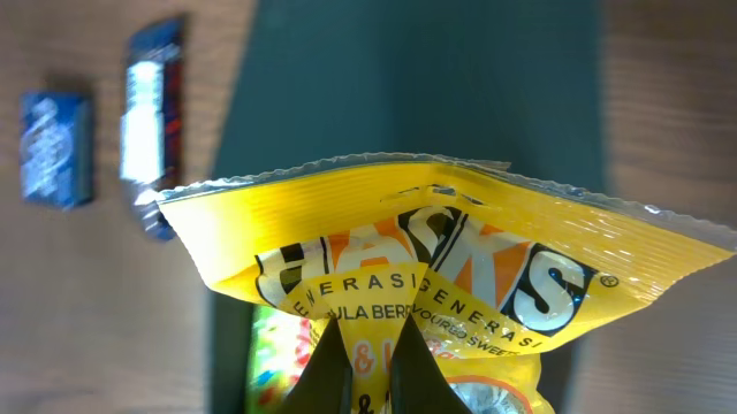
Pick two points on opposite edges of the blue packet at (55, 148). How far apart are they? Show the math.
Actual span: about 7.8 cm
Endpoints: (54, 92), (57, 207)
Span in the image = sqrt((57 - 54)^2 + (207 - 92)^2) = 115 px
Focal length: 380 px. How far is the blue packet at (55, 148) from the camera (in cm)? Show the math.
Depth = focal length * actual span / span in the image = 380 * 7.8 / 115 = 25.8 cm
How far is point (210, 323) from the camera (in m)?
0.29
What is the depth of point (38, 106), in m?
0.25
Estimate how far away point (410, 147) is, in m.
0.25
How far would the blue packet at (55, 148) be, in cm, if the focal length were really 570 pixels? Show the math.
Depth = focal length * actual span / span in the image = 570 * 7.8 / 115 = 38.7 cm
